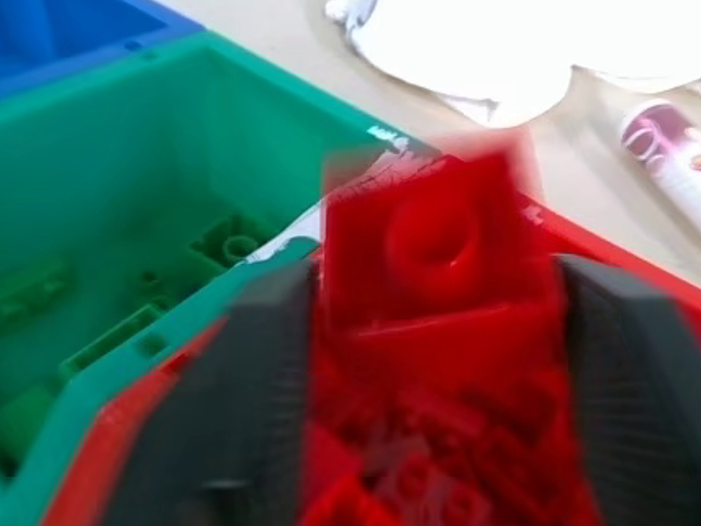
Q: For this image, determine the depth of the surface at (323, 97). In centimeters, please. A rough figure will do. Spell it out.
A: twenty-five centimetres
Q: Which is the more distant of the surface at (215, 95) and the red block at (436, 249)?
A: the surface at (215, 95)
Q: What's the distance to the surface at (582, 210) from the camera position? In centimeters, please. A rough figure will do. Spell it out.
A: thirty-two centimetres
